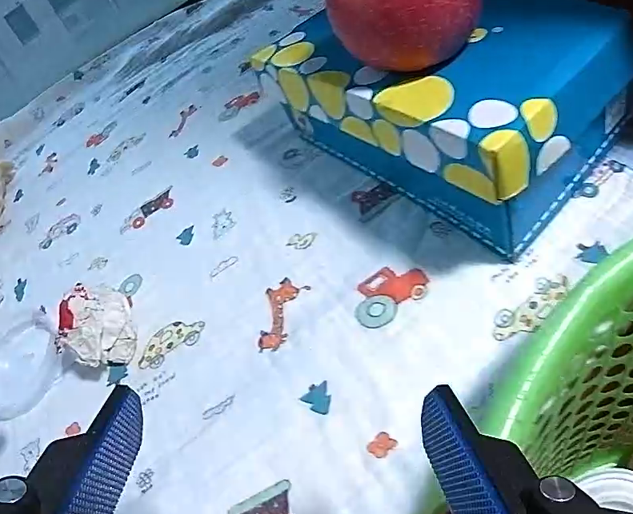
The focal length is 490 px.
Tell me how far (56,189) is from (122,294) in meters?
0.264

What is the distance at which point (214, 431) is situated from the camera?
252mm

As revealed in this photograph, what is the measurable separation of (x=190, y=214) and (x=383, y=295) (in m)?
0.185

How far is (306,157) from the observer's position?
37.9 cm

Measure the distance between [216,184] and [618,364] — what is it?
321 millimetres

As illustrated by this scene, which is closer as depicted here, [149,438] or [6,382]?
[149,438]

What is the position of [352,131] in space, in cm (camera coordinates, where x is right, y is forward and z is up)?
(2.2, 28.1, 7.3)

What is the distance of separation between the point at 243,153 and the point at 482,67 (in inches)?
9.12

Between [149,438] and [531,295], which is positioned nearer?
[531,295]

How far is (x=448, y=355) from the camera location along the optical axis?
0.235 m

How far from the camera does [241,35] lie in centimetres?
59.0

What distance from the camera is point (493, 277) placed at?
0.254 meters

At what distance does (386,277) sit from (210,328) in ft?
0.373

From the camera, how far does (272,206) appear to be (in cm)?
35.5

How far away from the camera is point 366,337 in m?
0.258

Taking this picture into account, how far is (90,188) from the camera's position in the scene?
1.541 ft

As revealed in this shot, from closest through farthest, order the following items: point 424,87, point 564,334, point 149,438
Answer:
point 564,334
point 424,87
point 149,438

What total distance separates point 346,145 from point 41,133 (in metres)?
0.525

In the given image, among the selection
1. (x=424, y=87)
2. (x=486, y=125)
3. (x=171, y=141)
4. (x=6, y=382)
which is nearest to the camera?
(x=486, y=125)

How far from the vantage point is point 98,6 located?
2.138 feet

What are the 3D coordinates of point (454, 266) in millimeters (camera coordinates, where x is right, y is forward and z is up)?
(77, 266, -5)

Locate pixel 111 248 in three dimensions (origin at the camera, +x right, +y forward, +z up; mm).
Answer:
(-172, 391, 8)

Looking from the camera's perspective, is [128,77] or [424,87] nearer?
[424,87]
